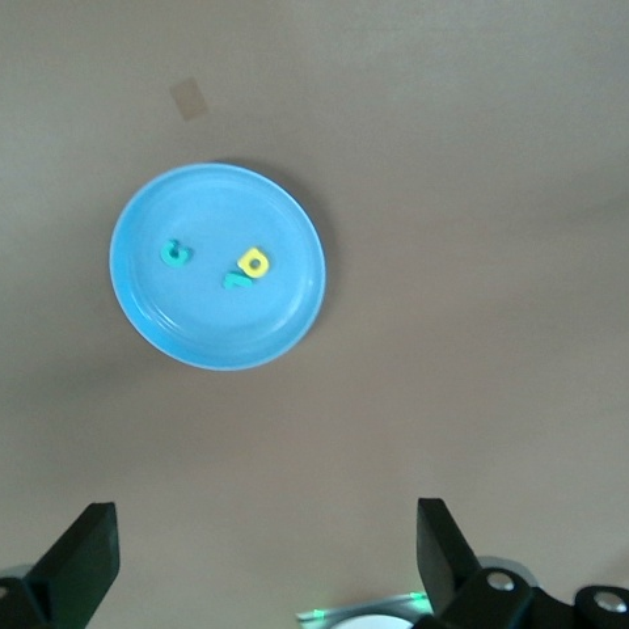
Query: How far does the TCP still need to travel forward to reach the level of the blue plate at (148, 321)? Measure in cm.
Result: Approx. 33.4 centimetres.
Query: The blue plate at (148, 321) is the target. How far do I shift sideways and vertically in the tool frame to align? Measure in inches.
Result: Left: 5.5 inches, then up: 1.2 inches.
